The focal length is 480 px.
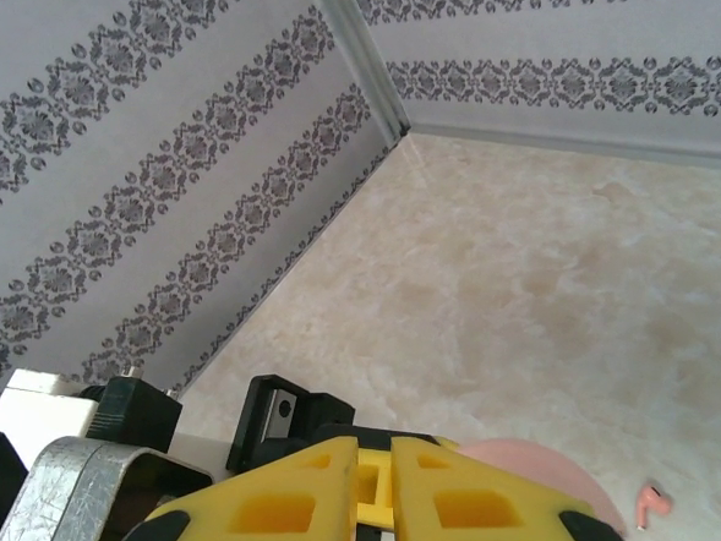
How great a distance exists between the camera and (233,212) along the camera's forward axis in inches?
28.40

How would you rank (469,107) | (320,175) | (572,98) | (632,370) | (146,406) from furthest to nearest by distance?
(320,175) > (469,107) > (572,98) > (632,370) > (146,406)

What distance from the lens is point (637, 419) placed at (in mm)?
392

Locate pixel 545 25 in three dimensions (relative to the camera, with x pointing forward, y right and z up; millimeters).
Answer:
(553, 214, 285)

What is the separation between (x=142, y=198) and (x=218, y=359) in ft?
0.78

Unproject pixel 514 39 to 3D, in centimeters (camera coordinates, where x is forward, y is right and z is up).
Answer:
(59.5, 19.2, 28.7)

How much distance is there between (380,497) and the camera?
0.435ft

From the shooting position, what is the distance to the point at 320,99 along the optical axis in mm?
766

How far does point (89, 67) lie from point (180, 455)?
0.56 metres

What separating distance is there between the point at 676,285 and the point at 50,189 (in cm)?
67.4

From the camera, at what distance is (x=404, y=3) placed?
66.2 cm

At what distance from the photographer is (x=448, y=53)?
2.235ft

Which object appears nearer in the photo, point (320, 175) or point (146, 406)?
point (146, 406)

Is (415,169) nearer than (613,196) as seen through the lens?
No

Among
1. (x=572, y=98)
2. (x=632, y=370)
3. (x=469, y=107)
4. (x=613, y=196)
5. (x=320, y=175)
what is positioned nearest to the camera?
(x=632, y=370)

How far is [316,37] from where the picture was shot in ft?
2.40

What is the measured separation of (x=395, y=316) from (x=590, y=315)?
217 mm

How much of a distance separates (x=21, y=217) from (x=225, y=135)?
0.27m

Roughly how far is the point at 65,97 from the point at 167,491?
0.57m

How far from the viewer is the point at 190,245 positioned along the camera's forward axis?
27.16 inches

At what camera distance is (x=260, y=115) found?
2.319ft

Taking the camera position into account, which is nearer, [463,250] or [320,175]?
[463,250]

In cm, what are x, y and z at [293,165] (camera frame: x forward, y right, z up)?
(76.7, -10.6, 16.5)
